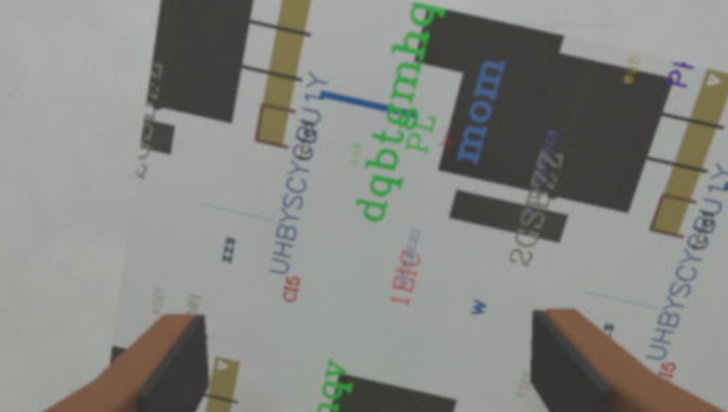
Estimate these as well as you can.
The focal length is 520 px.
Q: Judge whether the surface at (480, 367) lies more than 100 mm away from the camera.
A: Yes
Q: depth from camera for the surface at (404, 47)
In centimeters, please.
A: The surface at (404, 47) sits about 15 cm away.
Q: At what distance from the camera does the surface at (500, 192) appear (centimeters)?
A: Its depth is about 16 cm.
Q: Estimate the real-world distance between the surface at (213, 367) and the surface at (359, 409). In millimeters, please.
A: 49 mm
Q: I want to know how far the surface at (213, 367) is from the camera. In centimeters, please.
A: Maybe 17 cm.
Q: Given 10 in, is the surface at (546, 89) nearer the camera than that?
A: Yes
